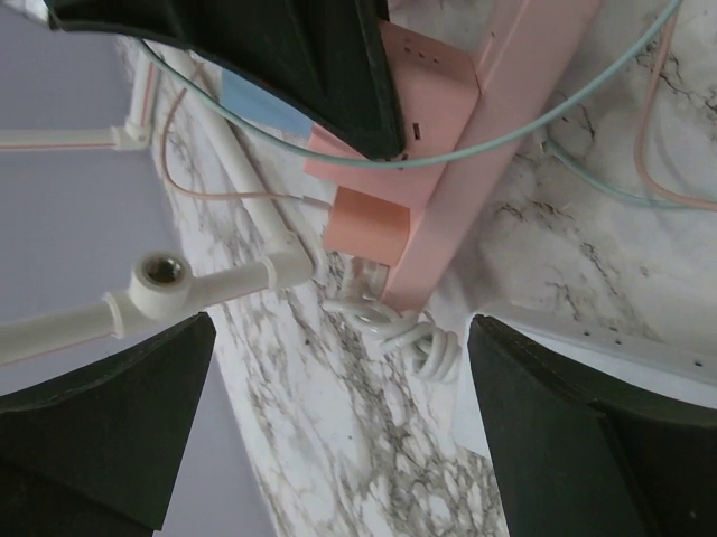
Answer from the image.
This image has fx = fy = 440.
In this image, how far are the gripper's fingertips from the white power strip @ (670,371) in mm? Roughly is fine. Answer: 144 millimetres
